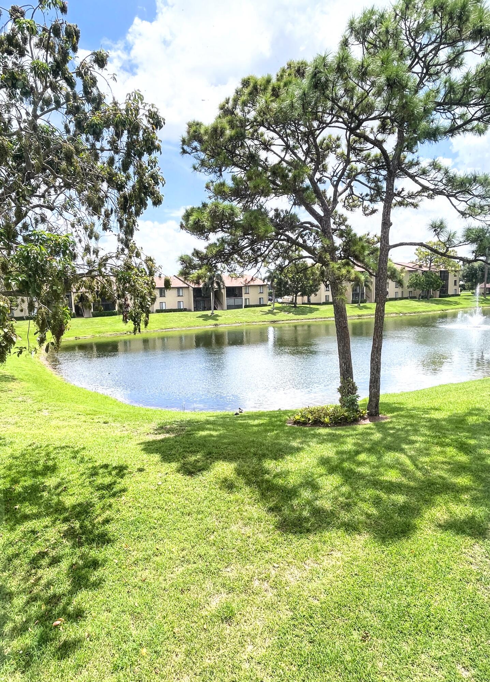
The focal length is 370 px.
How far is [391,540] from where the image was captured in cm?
471

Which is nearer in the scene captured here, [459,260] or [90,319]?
[459,260]

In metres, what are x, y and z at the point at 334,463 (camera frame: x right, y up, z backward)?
(1.63, -2.22, -6.76)

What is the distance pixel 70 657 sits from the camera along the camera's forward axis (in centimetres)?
343

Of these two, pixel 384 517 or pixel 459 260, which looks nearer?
pixel 384 517

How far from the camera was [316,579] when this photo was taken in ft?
13.8

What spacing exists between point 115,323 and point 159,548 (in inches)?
1989

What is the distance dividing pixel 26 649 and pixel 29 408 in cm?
925

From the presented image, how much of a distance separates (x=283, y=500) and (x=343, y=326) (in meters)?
6.41

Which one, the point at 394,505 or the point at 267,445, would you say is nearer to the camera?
the point at 394,505

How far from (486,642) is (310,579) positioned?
1687mm

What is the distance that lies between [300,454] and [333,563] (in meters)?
2.84

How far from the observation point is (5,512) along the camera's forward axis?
540cm

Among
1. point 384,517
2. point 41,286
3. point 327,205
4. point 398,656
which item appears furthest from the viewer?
point 327,205

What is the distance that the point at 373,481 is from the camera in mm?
6020

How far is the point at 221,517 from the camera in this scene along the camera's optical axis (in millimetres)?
5305

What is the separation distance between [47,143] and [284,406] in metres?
11.6

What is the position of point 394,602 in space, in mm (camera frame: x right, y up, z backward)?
(1559, -2725, -3879)

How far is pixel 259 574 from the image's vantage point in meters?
4.32

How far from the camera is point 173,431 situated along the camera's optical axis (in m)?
9.15

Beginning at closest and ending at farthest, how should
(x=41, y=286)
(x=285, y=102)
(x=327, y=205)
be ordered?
(x=41, y=286) → (x=285, y=102) → (x=327, y=205)

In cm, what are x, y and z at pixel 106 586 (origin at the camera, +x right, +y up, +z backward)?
(-155, -276, -418)

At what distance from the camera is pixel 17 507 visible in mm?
5535
